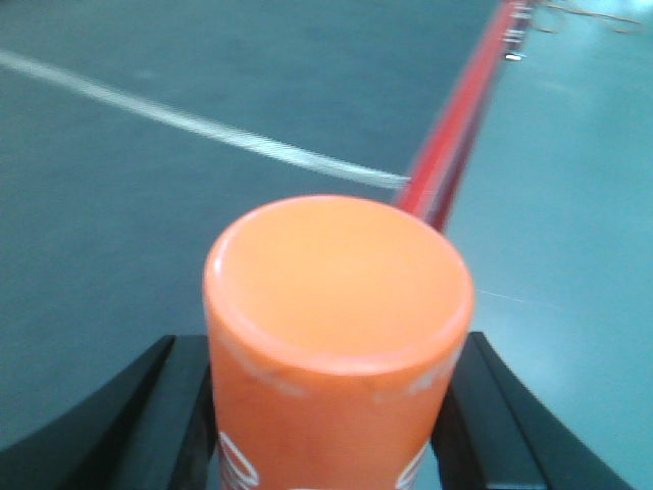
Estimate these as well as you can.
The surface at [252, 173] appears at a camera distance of 62 centimeters.
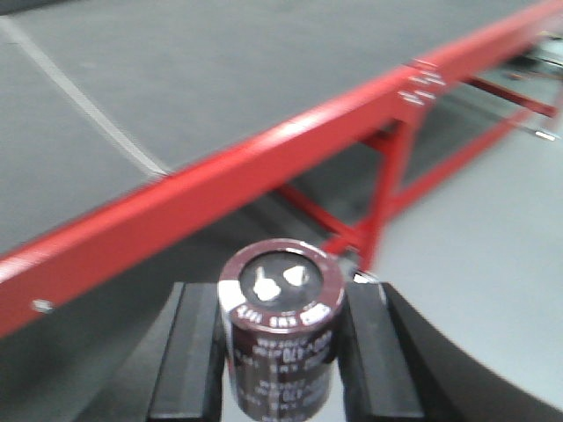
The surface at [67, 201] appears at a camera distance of 57 centimeters.
